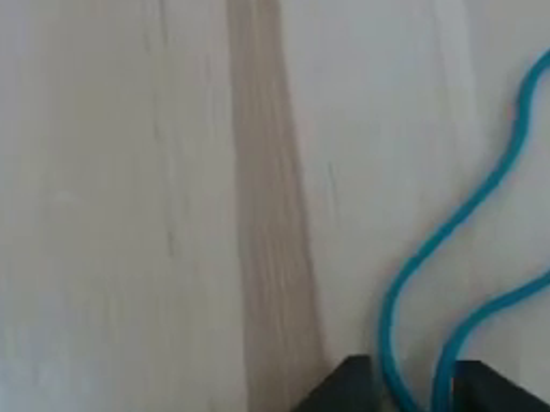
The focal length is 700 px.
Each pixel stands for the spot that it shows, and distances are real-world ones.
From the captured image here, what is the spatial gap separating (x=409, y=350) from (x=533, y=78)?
1.77 inches

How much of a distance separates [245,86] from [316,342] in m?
0.036

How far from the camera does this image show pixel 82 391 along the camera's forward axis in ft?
0.290

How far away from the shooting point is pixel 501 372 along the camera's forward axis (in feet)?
0.306

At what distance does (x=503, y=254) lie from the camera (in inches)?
3.86

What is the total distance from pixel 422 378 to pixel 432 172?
30 millimetres

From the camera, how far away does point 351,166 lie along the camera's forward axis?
99mm

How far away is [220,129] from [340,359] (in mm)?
35

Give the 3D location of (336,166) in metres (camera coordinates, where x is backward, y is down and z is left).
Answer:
(-0.098, -0.005, -0.009)

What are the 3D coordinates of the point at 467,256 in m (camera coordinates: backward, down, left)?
(-0.098, 0.007, -0.028)

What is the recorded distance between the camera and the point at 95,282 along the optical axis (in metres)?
0.091

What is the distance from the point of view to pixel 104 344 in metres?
0.090

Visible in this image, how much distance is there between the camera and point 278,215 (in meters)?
0.096

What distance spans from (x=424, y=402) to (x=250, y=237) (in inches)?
1.31

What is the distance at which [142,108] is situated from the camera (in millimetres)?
96

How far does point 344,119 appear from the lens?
0.327 feet

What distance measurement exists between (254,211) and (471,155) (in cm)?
3.3

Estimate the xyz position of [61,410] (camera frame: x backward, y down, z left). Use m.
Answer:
(-0.088, 0.026, 0.026)
